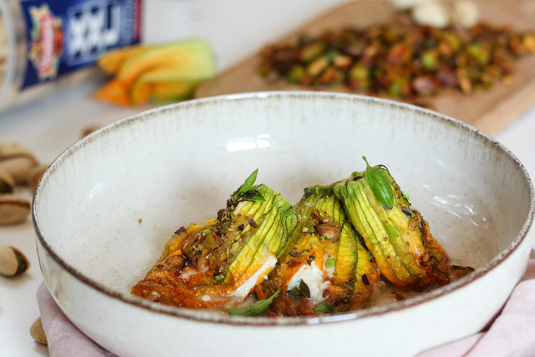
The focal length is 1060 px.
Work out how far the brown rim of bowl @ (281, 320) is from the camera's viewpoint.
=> 37.4 centimeters
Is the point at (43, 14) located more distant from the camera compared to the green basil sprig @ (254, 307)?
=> yes
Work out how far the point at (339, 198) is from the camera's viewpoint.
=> 45.6 centimeters
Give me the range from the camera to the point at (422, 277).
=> 43.9 centimeters
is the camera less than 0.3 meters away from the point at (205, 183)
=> no
